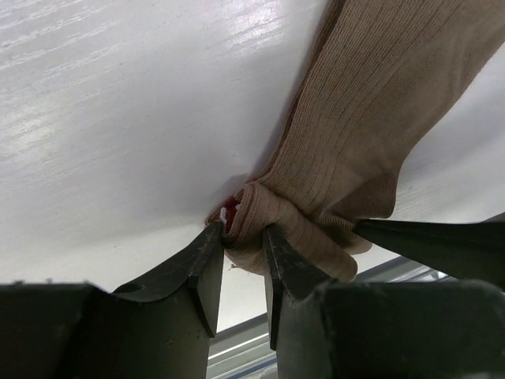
Question for the scene: gripper goes 5.7 cm ahead in its facing direction — is the taupe-brown ribbed fabric sock still beyond it? Yes or no?
no
how far sideways is the taupe-brown ribbed fabric sock from the tool tip
right 6.1 cm
